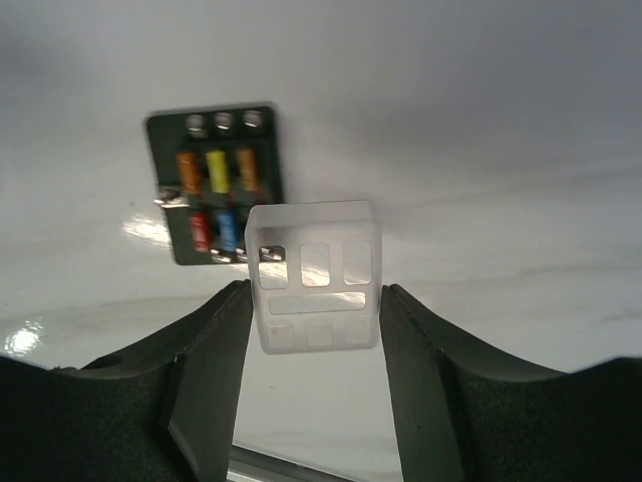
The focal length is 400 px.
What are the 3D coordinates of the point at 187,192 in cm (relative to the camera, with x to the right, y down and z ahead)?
(-6.8, -2.5, 19.5)

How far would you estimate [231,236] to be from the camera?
19.7cm

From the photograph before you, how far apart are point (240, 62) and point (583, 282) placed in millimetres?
216

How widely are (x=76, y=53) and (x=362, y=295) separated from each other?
18.8cm

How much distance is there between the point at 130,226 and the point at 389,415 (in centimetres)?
20.5

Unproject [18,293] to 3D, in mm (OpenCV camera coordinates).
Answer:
(-204, 33, 260)

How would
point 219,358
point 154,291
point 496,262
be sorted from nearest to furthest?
point 219,358, point 496,262, point 154,291

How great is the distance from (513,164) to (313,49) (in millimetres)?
113

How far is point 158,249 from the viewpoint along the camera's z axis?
0.235 m

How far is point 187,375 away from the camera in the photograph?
0.076 metres

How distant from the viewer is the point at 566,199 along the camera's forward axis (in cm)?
20.1

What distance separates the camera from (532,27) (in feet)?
0.571

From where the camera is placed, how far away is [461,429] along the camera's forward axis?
0.066 meters

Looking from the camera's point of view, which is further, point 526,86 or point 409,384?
point 526,86

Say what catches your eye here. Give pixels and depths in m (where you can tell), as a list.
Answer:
- fuse box [213,180]: 0.189 m
- clear cover [313,268]

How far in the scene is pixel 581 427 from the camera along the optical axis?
42mm

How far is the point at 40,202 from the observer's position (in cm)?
23.2
